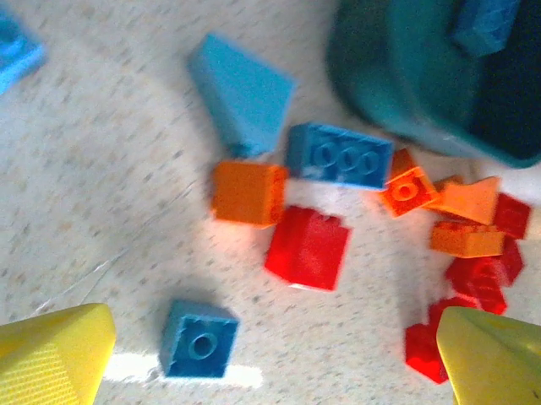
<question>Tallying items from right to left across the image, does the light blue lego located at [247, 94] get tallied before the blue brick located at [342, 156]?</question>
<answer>no</answer>
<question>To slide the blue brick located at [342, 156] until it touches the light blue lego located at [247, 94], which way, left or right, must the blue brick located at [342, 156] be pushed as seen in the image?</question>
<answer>left</answer>
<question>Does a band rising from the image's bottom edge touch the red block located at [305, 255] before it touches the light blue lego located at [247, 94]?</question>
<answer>yes</answer>
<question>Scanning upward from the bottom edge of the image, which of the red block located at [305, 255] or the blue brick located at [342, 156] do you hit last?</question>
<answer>the blue brick</answer>
